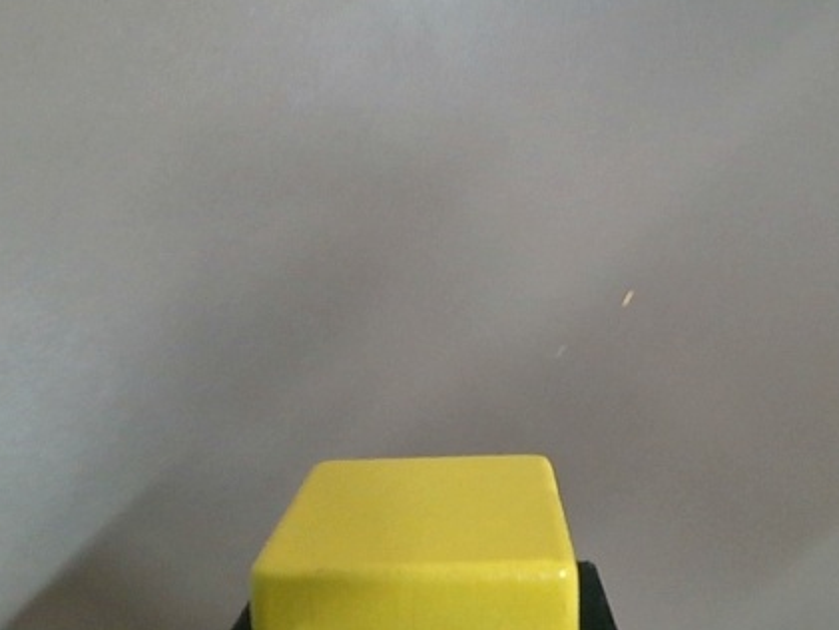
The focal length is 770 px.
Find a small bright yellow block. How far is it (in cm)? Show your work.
Location: (419, 601)
Edge pixels: (254, 624), (576, 624)
Apparent size = 576 - 254 = 322 px
Real size ≈ 5.0 cm
Distance from the camera = focal length × real size / apparent size = 770 × 5.0 / 322 = 12.0 cm
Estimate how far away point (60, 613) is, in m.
0.409
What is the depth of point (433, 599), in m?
0.114
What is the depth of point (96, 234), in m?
0.355
